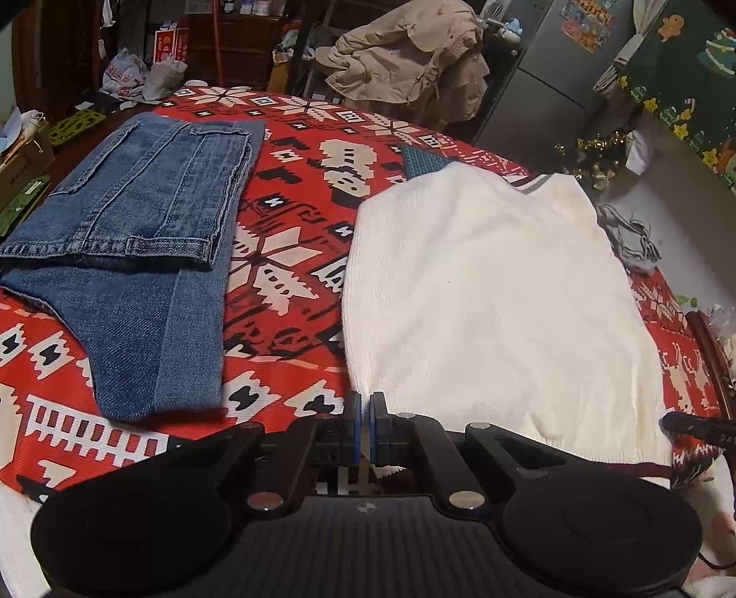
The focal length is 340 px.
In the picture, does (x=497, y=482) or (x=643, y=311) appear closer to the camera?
(x=497, y=482)

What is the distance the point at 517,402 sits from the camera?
20.9 cm

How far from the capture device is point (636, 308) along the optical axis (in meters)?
0.351

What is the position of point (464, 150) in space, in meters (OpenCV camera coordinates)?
(0.156, -0.278, 0.488)

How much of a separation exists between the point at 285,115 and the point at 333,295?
309mm

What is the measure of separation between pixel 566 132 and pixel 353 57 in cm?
120.0

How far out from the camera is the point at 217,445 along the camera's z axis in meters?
0.081

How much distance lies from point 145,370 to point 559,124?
1909mm

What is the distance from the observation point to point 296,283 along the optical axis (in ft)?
0.767

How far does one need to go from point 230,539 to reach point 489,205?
1.164ft

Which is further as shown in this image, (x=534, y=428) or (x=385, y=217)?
(x=385, y=217)

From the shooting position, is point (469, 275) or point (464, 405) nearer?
point (464, 405)

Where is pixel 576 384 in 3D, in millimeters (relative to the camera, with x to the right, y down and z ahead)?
(171, 51, 240)

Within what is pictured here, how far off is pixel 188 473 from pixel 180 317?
0.124 m

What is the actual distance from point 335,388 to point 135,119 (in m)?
0.339

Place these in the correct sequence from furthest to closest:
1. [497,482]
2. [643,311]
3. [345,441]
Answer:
[643,311], [345,441], [497,482]

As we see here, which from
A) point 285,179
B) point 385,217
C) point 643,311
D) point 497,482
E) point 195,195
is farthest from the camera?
point 643,311

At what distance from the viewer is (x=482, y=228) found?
301mm

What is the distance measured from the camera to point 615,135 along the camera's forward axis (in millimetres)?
1070

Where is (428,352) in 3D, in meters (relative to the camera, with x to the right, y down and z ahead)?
(0.037, 0.018, 0.205)

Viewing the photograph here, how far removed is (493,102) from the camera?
131.7 cm

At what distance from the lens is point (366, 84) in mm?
848

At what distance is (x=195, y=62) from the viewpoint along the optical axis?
1.207 metres
